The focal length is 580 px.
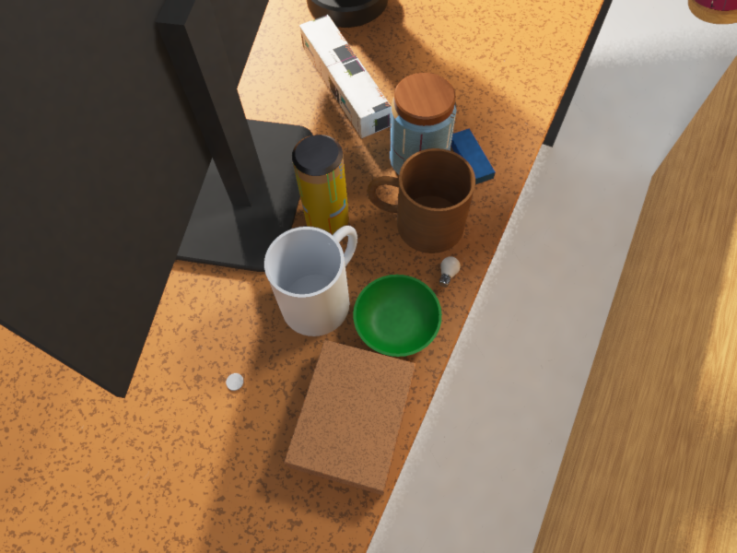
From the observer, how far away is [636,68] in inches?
82.18

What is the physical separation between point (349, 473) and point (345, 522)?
5.5cm

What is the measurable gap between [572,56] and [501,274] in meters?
0.96

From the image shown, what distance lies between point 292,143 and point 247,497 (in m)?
0.43

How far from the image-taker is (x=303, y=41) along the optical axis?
833 millimetres

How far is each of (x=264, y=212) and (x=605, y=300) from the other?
1284 millimetres

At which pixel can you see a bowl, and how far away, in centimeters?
(397,315), 65.3 centimeters

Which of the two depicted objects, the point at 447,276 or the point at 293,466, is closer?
the point at 293,466

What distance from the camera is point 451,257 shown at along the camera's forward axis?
0.67 meters

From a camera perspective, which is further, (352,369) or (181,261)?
(181,261)

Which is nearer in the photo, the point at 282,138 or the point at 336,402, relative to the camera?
the point at 336,402

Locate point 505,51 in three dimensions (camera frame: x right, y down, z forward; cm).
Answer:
(19.8, -32.7, 83.7)

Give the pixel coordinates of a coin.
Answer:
(235, 382)

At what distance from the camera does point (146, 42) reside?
46.8cm

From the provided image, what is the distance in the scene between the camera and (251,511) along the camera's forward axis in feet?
1.86

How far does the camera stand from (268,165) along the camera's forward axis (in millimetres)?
743

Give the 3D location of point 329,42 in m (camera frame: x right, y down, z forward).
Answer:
(-0.054, -0.322, 0.796)

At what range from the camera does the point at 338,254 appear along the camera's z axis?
593 millimetres

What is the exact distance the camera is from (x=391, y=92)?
0.81 m

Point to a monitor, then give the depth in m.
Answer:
(128, 168), 0.470 m

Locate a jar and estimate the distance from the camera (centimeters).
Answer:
(421, 116), 63.1 centimeters
